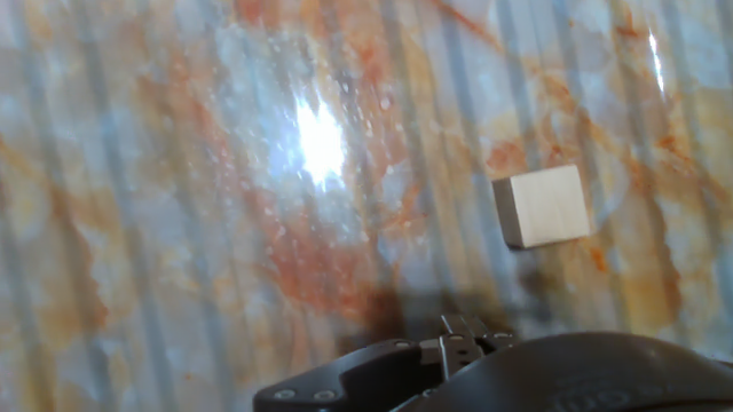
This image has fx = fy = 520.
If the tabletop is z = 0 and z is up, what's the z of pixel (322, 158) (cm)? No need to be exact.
Its height is 0 cm.
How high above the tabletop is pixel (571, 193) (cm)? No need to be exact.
Its height is 5 cm.
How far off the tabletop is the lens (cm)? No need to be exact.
The camera is at 41 cm.
